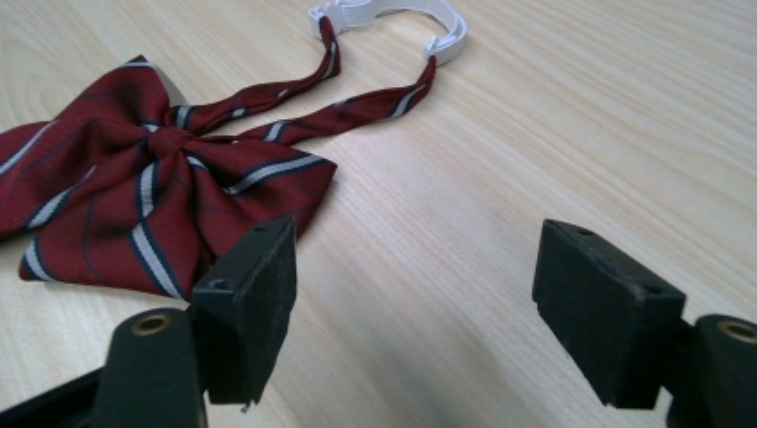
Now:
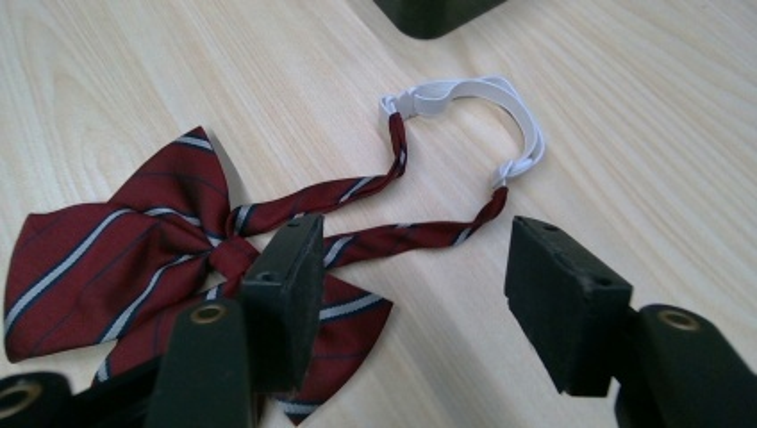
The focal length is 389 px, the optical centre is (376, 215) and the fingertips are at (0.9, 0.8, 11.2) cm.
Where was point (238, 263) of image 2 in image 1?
[175, 143]
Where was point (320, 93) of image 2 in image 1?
[257, 27]
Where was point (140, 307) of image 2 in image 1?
[72, 193]
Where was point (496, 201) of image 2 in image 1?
[428, 67]
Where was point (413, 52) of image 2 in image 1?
out of view
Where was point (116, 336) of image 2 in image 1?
[47, 219]
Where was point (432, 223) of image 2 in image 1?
[370, 95]
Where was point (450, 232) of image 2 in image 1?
[390, 103]
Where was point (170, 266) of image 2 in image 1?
[107, 159]
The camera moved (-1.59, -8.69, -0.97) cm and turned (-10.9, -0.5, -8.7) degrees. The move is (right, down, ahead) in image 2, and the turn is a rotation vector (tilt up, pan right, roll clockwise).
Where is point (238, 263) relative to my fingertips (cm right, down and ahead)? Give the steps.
Match in image 1: (175, 143)
Lens distortion: small
Corrected for the turn = (175, 143) rotated by (10.9, 0.5, 8.7) degrees = (186, 31)
Shift in y = 31 - 263 = -232 px
Pixels from centre = 31 - 215 = -184 px
Depth = (focal length * move down - pixels from centre * move ahead) / shift = (389 * (-8.69) - (-184) * (-0.97)) / (-232) = (-3380.41 - 178.48) / (-232) = -3558.89 / (-232) = 15.3 cm
Right of the camera = (x - centre x) * depth / focal length = (238 - 376) * 15.3 / 389 = -5.4 cm
Down from the camera = (y - centre y) * depth / focal length = (263 - 215) * 15.3 / 389 = 1.9 cm
From the fingertips = (right, down, depth) - fingertips = (-5.4, 1.9, 15.3) - (0.9, 0.8, 11.2) = (-6.3, 1.1, 4.1) cm
If I closed now, would that point be between the fingertips? no
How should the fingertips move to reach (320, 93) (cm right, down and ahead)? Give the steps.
Match in image 1: (257, 27)
Lens distortion: small
Corrected for the turn = (257, 27) rotated by (10.9, 0.5, 8.7) degrees = (285, -93)
Shift in y = -93 - 93 = -186 px
Pixels from centre = -93 - 215 = -308 px
Depth = (focal length * move down - pixels from centre * move ahead) / shift = (389 * (-8.69) - (-308) * (-0.97)) / (-186) = (-3380.41 - 298.76) / (-186) = -3679.17 / (-186) = 19.8 cm
Right of the camera = (x - centre x) * depth / focal length = (320 - 376) * 19.8 / 389 = -2.9 cm
Down from the camera = (y - centre y) * depth / focal length = (93 - 215) * 19.8 / 389 = -6.2 cm
From the fingertips = (right, down, depth) - fingertips = (-2.9, -6.2, 19.8) - (0.9, 0.8, 11.2) = (-3.8, -7.0, 8.6) cm
If I closed now, would that point be between the fingertips? no
